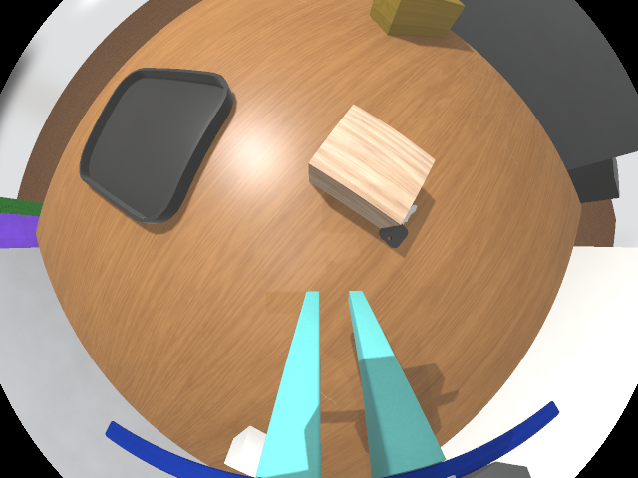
Straight-line distance, gripper fingertips to the block located at (x=370, y=168)? No need to be exact.
Approximately 9 cm
how much do we translate the arm in the plane at right angles to the fingers to target the tray located at (x=155, y=139)
No need to be exact.
19 cm left / 10 cm up
How far left/right must the TCP travel to sit in line with the key located at (x=396, y=232)? No need to be exact.
6 cm right
After a 6 cm push forward along its pointing axis, is the end effector still shy of the tray located at (x=155, y=139)? Return a boolean.
True
What lateral offset do the fingertips have to make up to be aligned with the block located at (x=414, y=20)? No need to be exact.
12 cm right
Operator question: how far should I jog the arm left/right and up/down to center on the block located at (x=246, y=451)? No need to be exact.
8 cm left / 20 cm down
Straight-line distance, gripper fingertips to the point at (x=468, y=293)? No need to be exact.
Approximately 18 cm
Work out how far left or right the point at (x=245, y=244) is from the claw. No need to be exact.
7 cm left
